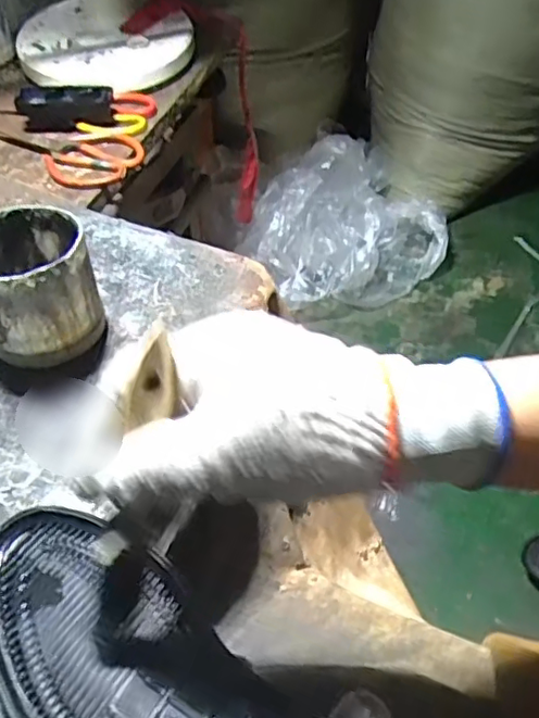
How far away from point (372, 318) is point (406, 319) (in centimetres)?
6.9

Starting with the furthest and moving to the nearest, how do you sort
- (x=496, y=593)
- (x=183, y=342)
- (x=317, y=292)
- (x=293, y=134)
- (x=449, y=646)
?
(x=293, y=134) → (x=317, y=292) → (x=496, y=593) → (x=449, y=646) → (x=183, y=342)

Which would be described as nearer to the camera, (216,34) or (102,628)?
(102,628)

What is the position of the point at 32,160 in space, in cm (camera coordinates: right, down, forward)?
(-28.1, -23.5, 77.0)

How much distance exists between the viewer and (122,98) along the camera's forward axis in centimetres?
85.8

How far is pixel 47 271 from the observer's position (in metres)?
0.427

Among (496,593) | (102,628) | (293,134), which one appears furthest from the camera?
(293,134)

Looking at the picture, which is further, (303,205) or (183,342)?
(303,205)

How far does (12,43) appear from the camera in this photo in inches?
38.31

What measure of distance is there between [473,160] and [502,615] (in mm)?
992

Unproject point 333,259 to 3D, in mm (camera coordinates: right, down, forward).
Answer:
(124, -195, 1270)

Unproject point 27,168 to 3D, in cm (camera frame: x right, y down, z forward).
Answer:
(-28.2, -22.1, 75.8)

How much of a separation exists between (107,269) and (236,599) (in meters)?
0.295

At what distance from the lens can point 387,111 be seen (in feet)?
5.071

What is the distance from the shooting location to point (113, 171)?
2.426ft

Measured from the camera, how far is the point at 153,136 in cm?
83.3

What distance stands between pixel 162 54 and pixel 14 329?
616mm

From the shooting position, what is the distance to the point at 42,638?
1.092ft

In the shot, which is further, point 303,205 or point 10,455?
point 303,205

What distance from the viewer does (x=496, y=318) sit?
1329 mm

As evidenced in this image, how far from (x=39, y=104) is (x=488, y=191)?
3.551 feet

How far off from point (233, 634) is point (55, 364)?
234 mm

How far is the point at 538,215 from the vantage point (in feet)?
5.166
